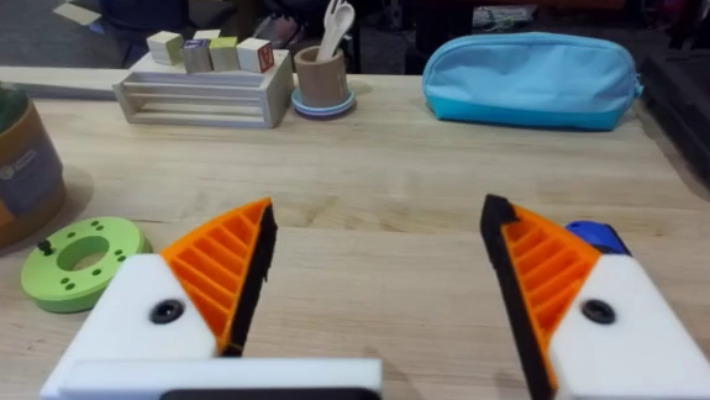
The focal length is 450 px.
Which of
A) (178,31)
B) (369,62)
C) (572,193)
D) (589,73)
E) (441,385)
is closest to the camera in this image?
(441,385)

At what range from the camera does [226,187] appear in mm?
458

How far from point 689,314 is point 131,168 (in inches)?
20.53

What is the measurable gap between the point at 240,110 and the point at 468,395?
0.406 meters

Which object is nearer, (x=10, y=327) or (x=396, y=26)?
(x=10, y=327)

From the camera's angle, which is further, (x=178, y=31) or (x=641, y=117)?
(x=178, y=31)

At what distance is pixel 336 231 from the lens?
40.2 centimetres

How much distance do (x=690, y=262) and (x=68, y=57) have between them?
3.277 metres

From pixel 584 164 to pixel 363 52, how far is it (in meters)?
2.596

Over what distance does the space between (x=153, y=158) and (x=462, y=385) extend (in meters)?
0.391

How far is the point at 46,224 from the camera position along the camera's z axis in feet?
1.387

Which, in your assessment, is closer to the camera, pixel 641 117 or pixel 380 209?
pixel 380 209

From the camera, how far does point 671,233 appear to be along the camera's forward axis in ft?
1.260

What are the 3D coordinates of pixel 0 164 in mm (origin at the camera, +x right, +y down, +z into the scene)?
(-277, -28, 363)

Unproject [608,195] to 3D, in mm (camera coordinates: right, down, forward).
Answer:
(242, -4, 424)

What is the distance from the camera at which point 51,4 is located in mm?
3539

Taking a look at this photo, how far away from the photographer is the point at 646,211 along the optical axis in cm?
40.5

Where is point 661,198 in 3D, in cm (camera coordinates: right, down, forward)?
(29.2, -0.2, 41.9)

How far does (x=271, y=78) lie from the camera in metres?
0.526

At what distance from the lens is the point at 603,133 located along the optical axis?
504mm

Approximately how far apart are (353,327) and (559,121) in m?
0.342

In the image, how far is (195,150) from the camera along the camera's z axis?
0.509 m

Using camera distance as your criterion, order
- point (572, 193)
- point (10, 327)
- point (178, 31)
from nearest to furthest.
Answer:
point (10, 327), point (572, 193), point (178, 31)
